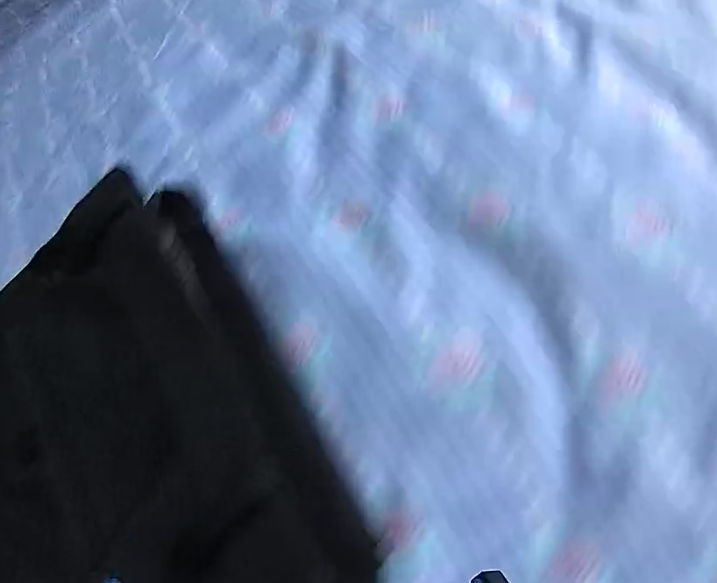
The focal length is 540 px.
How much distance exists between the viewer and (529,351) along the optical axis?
0.19 m

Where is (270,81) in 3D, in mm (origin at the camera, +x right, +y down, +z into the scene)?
(-49, -131, 313)

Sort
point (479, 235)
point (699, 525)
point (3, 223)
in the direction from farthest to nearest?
point (3, 223)
point (479, 235)
point (699, 525)

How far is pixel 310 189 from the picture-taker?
0.26m

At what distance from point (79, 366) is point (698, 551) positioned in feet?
0.85

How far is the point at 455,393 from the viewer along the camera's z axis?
19.0cm

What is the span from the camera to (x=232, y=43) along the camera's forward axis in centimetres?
35.5

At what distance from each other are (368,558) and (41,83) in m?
0.56

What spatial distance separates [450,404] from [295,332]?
71mm

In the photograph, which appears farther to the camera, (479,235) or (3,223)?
(3,223)

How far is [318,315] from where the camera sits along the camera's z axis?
0.729 ft

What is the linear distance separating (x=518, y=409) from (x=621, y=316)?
0.05 m

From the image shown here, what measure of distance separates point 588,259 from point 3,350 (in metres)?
0.28

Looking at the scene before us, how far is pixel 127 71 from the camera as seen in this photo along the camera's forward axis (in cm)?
40.0

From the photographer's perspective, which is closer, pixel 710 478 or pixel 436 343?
pixel 710 478

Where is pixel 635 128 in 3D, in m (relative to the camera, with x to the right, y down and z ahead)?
(0.127, -0.082, 0.219)

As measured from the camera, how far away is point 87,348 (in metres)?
0.22

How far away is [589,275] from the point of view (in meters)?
0.19

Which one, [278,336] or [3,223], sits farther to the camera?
[3,223]

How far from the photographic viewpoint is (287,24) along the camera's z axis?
0.34 metres

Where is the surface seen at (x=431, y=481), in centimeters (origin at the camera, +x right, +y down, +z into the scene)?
(2.6, 6.5, 17.8)

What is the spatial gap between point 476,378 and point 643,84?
17.7cm

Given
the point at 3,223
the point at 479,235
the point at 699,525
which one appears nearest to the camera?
the point at 699,525
